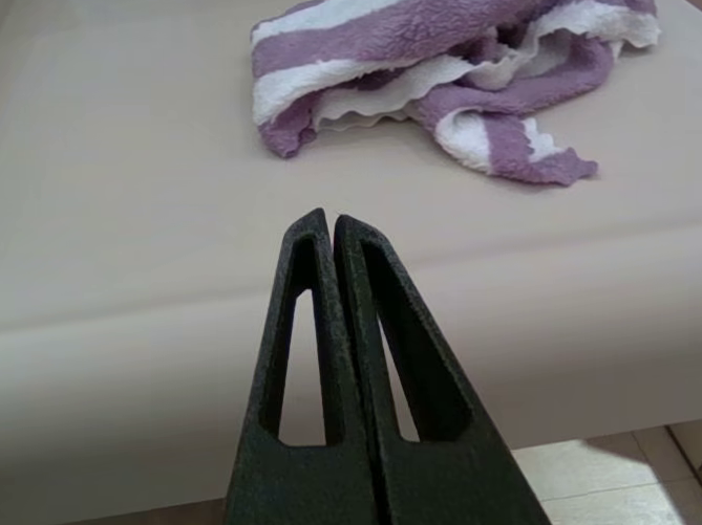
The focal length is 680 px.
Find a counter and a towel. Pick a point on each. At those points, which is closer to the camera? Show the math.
Counter: at (117, 143), depth ≈ 28.9 cm
Towel: at (453, 27), depth ≈ 26.0 cm
Depths: 26.0 < 28.9
Closer: towel
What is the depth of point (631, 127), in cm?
27.3
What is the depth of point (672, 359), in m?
0.230
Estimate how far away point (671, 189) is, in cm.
24.7
